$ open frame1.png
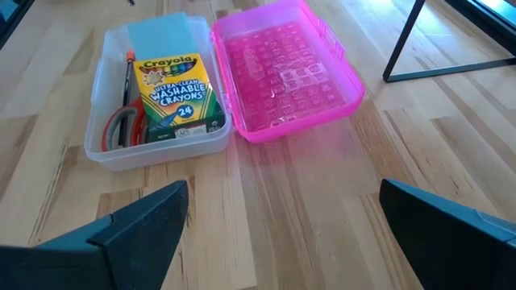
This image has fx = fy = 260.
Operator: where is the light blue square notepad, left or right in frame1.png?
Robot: left
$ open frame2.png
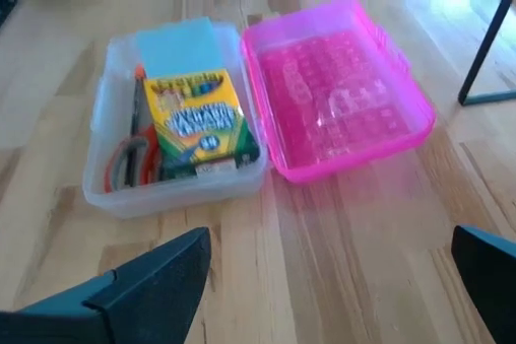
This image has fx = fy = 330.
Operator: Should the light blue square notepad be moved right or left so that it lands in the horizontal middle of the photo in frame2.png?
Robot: right
